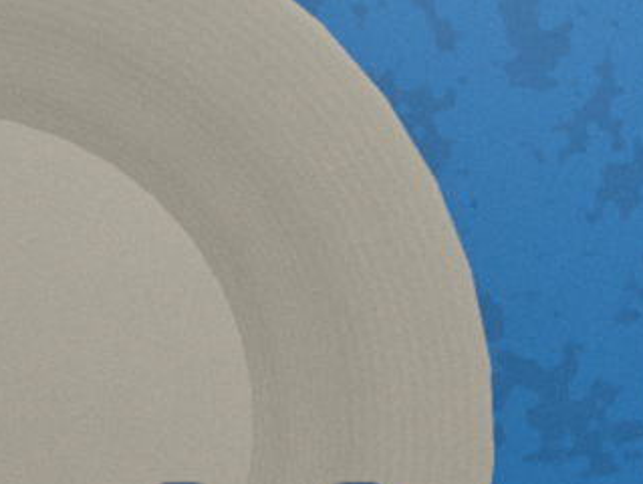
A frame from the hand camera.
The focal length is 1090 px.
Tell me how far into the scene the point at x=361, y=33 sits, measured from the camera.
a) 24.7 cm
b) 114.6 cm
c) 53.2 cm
a) 24.7 cm
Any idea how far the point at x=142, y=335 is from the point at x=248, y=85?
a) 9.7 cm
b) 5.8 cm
b) 5.8 cm
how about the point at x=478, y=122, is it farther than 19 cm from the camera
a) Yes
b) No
a) Yes
